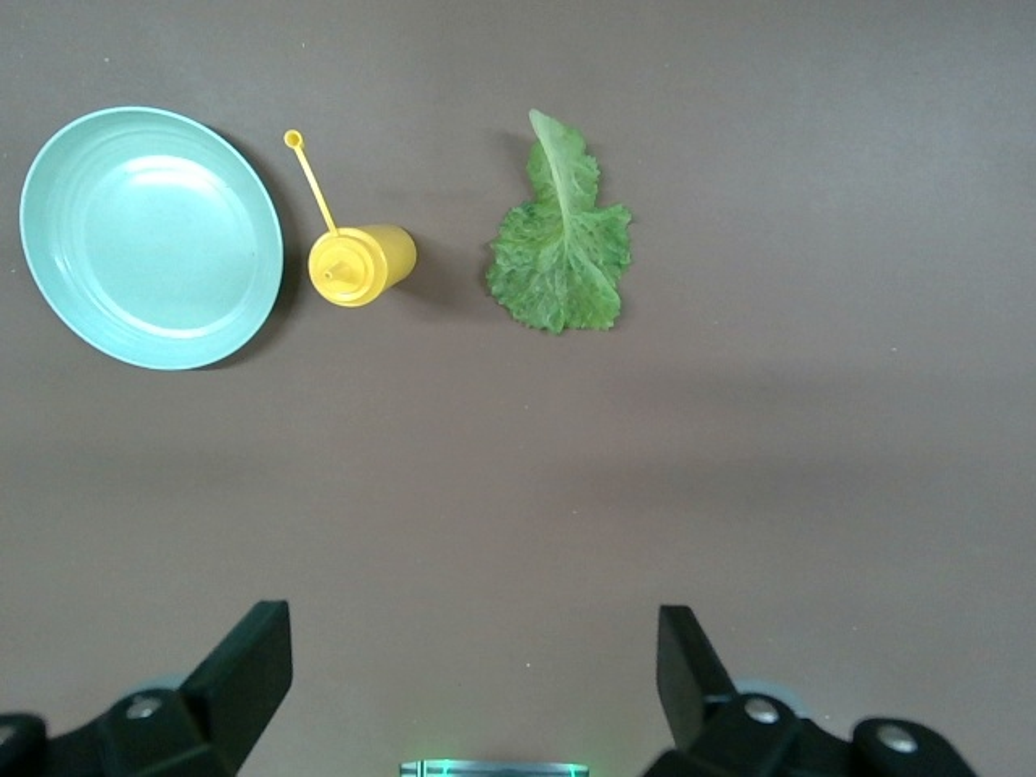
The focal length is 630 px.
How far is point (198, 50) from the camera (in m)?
0.47
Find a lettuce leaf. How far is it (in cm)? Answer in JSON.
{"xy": [559, 266], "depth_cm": 49.7}
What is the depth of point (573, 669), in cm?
61.7
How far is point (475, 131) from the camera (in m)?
0.49
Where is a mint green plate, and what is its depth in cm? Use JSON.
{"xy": [152, 243], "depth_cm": 49.7}
